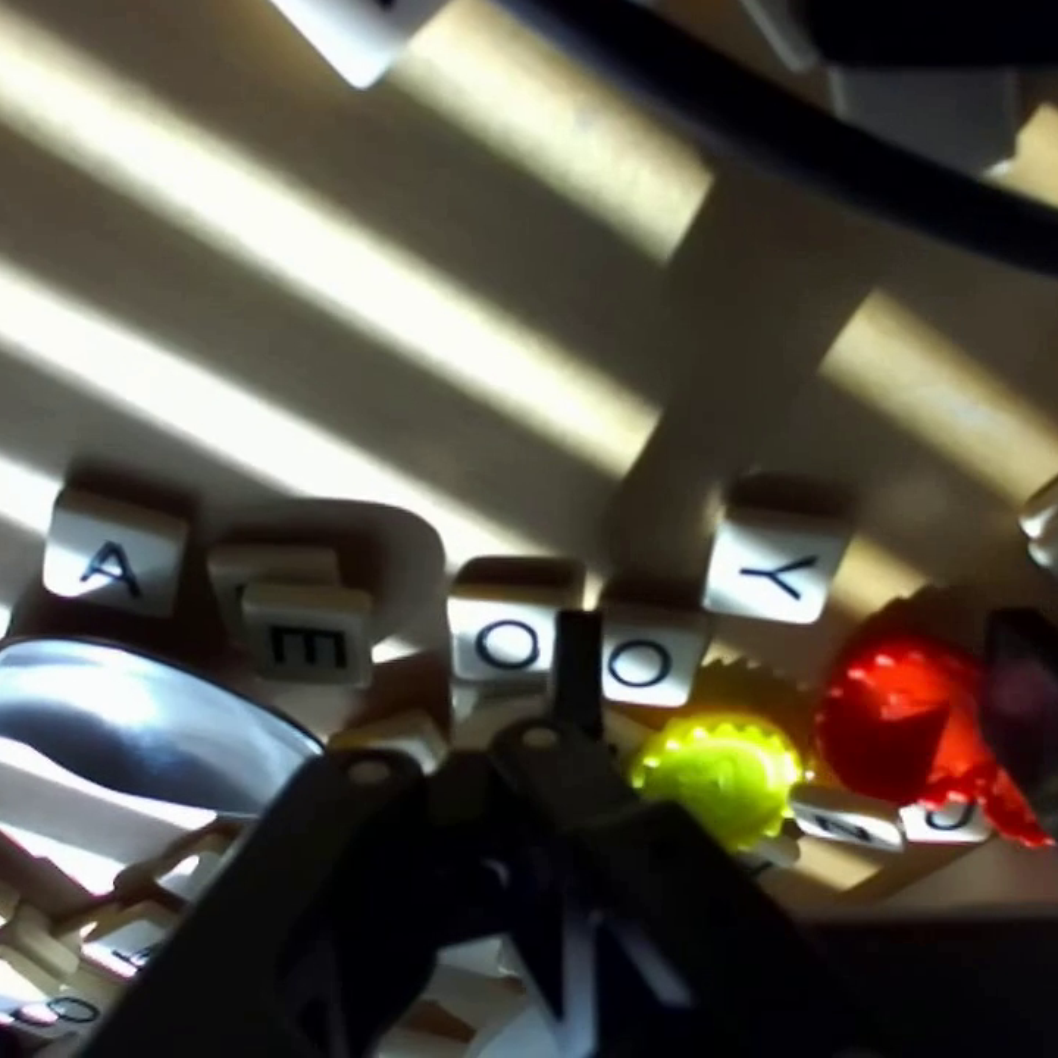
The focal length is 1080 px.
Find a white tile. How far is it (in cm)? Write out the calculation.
Position in the image: (116, 541)
Endpoints: (48, 539), (180, 568)
Apparent size = √((180 - 48)² + (568 - 539)²) = 135 px
Physical size ≈ 1.9 cm
Distance = focal length × physical size / apparent size = 1080 × 1.9 / 135 = 15.2 cm
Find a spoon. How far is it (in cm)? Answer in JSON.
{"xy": [116, 714], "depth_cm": 17.2}
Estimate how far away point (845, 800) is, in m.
0.192
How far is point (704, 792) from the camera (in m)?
0.186
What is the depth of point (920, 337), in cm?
14.1
